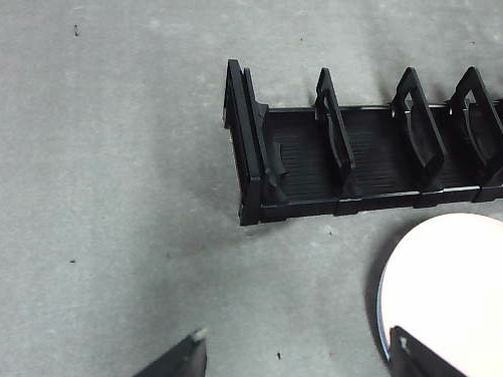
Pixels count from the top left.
### Looking down the gripper's axis, how far ahead of the tips is the rack near (393,152)?
357 millimetres.

### Horizontally speaking, is the rack near (393,152) right of the tool tip? (yes/no)
Yes.

